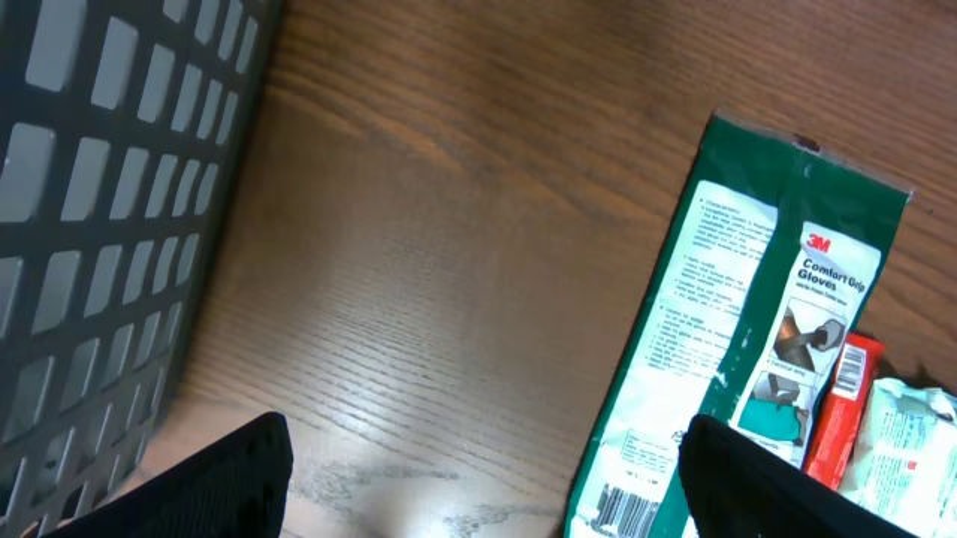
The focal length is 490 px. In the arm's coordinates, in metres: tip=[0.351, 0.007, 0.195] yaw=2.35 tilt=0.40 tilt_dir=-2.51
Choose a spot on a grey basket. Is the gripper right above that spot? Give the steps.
Grey basket: at (130, 73)
Spot straight below the gripper: (460, 302)
Error right in the image ≈ -0.107 m
Error up in the image ≈ 0.091 m
Image right, in the arm's axes = (cos(yaw), sin(yaw)) = (cos(2.35), sin(2.35)) = (-0.703, 0.711)
Image up, in the arm's axes = (-sin(yaw), cos(yaw)) = (-0.711, -0.703)
Move = error right * image right + error up * image up = -0.107 * (-0.703, 0.711) + 0.091 * (-0.711, -0.703) = (0.011, -0.140) m
Target = tip + move = (0.351, 0.007) + (0.011, -0.140) = (0.362, -0.133) m
Length of the move = sqrt(0.011^2 + (-0.140)^2) = 0.140 m
Lined up (within 0.02 m)? 0.140 >= 0.02, so no
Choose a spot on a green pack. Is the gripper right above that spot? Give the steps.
Green pack: at (782, 230)
Spot straight below the gripper: (460, 302)
Error right in the image ≈ 0.193 m
Error up in the image ≈ 0.047 m
Image right, in the arm's axes = (cos(yaw), sin(yaw)) = (cos(2.35), sin(2.35)) = (-0.703, 0.711)
Image up, in the arm's axes = (-sin(yaw), cos(yaw)) = (-0.711, -0.703)
Move = error right * image right + error up * image up = 0.193 * (-0.703, 0.711) + 0.047 * (-0.711, -0.703) = (-0.169, 0.104) m
Target = tip + move = (0.351, 0.007) + (-0.169, 0.104) = (0.182, 0.111) m
Length of the move = sqrt((-0.169)^2 + 0.104^2) = 0.198 m
Lined up (within 0.02 m)? 0.198 >= 0.02, so no
